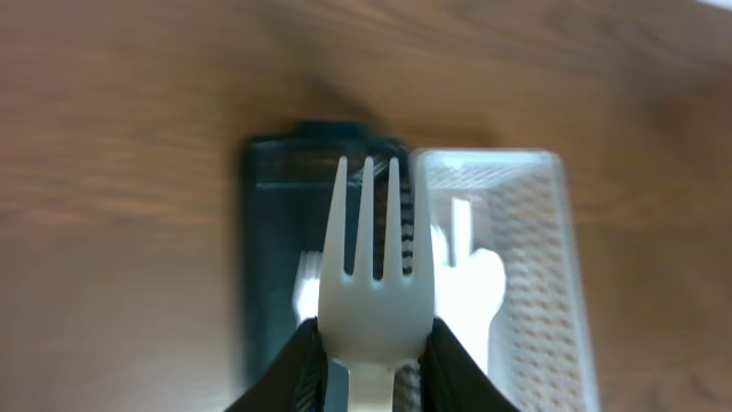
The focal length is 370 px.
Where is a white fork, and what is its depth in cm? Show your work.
Location: (374, 313)
Edges: (321, 283), (434, 286)
Span in the image = sqrt((434 - 321)^2 + (286 - 283)^2) = 113 px
Physical span ≈ 2.6 cm
Depth = focal length * physical span / span in the image = 370 * 2.6 / 113 = 8.5 cm
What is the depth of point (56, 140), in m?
0.28
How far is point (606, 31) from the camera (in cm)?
49.2
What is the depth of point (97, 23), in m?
0.30
